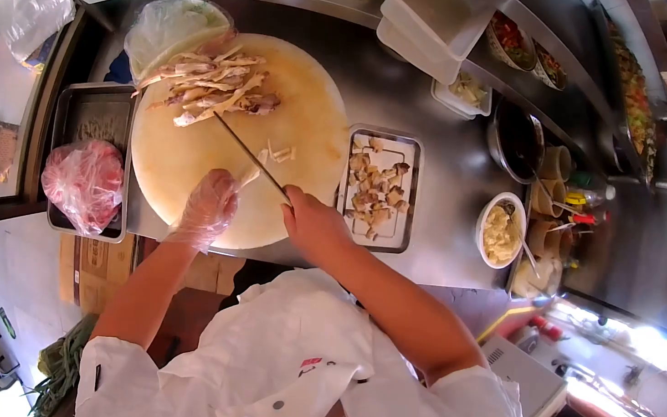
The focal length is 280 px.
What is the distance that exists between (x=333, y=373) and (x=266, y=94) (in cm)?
50.6

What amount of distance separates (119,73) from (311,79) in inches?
18.69

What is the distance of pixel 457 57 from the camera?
0.383m

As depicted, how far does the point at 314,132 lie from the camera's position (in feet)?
1.842

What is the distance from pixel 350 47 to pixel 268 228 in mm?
530

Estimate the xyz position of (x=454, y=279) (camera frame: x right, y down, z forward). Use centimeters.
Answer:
(38.2, 21.4, 79.4)

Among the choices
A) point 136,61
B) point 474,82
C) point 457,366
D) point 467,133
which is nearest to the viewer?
point 457,366

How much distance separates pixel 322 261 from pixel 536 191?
2.751 feet

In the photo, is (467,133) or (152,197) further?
(467,133)

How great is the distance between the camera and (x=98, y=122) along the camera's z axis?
1.609 ft

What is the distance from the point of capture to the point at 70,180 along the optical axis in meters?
0.403

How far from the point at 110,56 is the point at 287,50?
0.499 meters

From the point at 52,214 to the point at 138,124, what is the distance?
0.376m

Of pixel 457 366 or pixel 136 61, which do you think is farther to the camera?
pixel 136 61

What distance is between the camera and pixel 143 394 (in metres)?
0.194

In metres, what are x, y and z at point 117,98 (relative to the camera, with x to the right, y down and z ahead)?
(-0.517, -0.276, 0.493)

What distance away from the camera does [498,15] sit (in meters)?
0.423

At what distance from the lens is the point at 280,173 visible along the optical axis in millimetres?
560

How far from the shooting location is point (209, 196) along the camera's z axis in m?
0.447

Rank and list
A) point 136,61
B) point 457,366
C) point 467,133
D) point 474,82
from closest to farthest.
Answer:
point 457,366
point 136,61
point 474,82
point 467,133

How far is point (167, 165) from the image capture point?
0.504 meters

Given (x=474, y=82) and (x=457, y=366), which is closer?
(x=457, y=366)

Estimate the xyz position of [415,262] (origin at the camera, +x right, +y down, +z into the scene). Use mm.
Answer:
(225, 145, 728)
